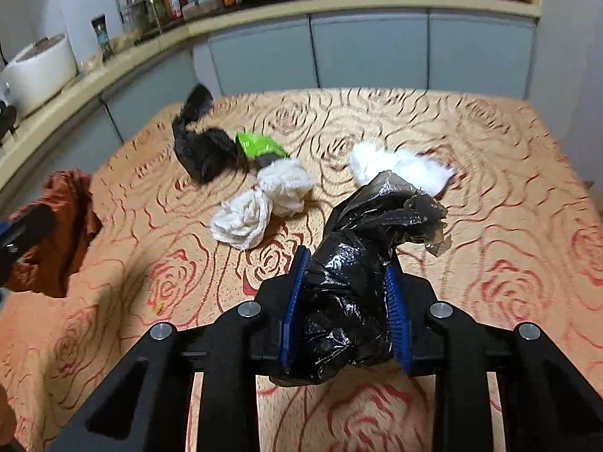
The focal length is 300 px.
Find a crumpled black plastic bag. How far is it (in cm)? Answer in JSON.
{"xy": [348, 299], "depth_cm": 9.6}
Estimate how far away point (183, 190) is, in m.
0.29
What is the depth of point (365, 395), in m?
0.13
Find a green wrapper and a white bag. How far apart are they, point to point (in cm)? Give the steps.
Green wrapper: pixel (257, 145), depth ~ 26.9 cm
White bag: pixel (411, 168), depth ~ 23.2 cm
Gap across the image ~ 13.8 cm
Depth gap = 26.9 - 23.2 = 3.7 cm
Straight-line distance = sqrt(gap across the image**2 + depth gap**2) = sqrt(13.8**2 + 3.7**2) = 14.3 cm
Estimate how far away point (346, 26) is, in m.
0.81
